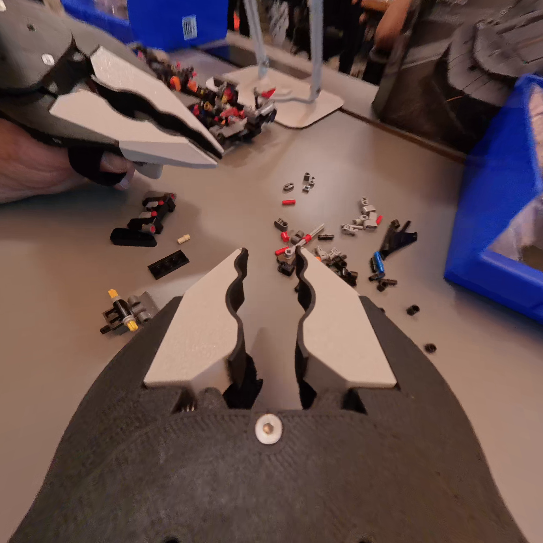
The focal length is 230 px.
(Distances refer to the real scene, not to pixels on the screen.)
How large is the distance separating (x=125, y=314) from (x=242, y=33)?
2.621m

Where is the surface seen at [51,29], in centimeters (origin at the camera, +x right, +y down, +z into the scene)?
(-14.3, -15.7, 14.8)

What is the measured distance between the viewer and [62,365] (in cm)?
15.7

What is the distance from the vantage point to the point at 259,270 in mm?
214

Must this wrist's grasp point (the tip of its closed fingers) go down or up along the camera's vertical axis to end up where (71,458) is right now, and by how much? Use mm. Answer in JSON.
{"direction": "down", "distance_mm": 54}

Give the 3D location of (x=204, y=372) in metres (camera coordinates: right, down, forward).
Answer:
(-0.019, 0.029, 0.065)

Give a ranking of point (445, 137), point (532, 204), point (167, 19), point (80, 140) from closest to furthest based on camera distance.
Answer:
point (80, 140) → point (532, 204) → point (445, 137) → point (167, 19)

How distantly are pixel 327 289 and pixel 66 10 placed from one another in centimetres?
79.0

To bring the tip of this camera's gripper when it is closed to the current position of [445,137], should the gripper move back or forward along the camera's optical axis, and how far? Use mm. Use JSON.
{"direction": "forward", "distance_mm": 217}

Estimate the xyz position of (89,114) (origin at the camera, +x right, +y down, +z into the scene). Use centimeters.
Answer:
(-11.9, -10.3, 14.9)

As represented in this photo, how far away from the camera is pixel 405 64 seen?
0.340 meters

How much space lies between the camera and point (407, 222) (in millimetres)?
262

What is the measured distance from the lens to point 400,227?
262 millimetres

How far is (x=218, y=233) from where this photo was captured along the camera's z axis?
0.768 ft

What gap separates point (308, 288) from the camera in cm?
9.9

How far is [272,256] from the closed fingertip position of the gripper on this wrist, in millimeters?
72

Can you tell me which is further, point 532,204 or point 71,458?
point 532,204

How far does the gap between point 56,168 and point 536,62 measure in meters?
0.530

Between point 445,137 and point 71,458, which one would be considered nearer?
point 71,458

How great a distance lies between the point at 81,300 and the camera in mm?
183

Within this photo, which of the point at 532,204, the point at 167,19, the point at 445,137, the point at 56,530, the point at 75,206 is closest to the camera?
the point at 56,530

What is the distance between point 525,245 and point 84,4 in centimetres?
87.2

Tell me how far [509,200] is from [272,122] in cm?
32.7

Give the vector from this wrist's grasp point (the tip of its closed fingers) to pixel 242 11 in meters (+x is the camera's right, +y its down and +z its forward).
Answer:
(-0.227, -2.017, 1.625)

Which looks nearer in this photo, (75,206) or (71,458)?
(71,458)

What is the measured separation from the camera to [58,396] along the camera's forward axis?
0.483 feet

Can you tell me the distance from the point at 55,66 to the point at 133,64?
0.047 metres
